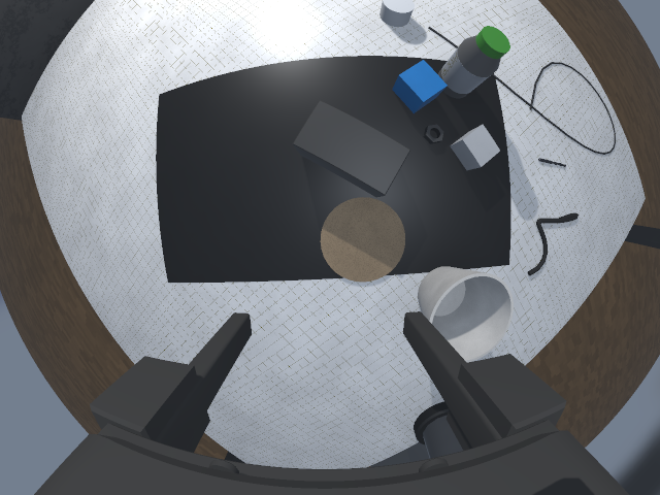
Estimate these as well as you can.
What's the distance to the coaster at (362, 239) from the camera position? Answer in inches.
11 in
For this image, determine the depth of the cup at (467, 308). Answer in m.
0.27 m
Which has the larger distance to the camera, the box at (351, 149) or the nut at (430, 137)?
the nut
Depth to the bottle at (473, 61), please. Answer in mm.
172 mm
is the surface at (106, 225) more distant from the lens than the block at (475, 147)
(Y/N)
Y
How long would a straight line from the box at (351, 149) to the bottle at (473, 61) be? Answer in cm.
15 cm
